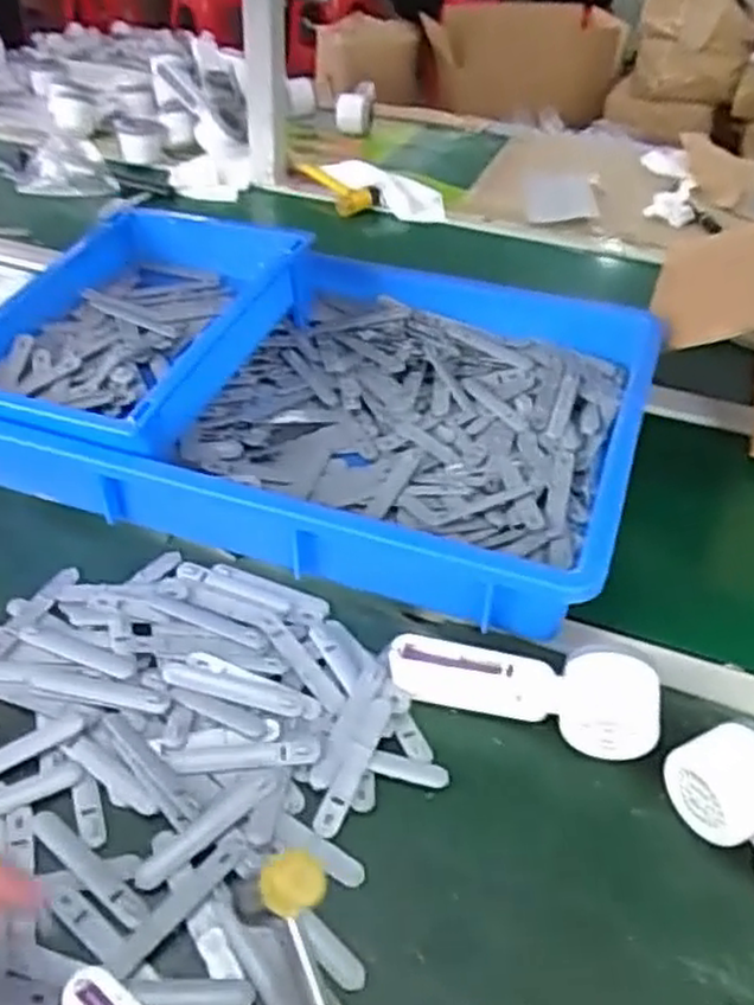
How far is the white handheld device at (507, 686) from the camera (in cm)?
56.9
